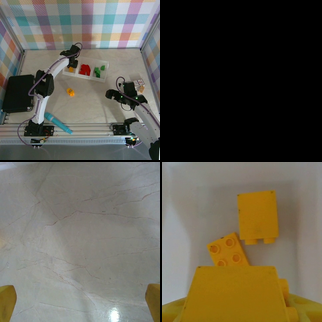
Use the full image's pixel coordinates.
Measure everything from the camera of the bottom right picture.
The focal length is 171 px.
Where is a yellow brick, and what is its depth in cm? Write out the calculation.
Position in the image: (236, 302)
Edge pixels: (184, 304), (284, 304)
Size in pixels = 284 − 184 = 100 px
Actual size ≈ 3.8 cm
Depth = focal length × actual size ÷ size in pixels = 171 × 3.8 ÷ 100 = 6.5 cm
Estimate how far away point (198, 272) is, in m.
0.080
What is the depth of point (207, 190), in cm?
18.0
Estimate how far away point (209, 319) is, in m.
0.060
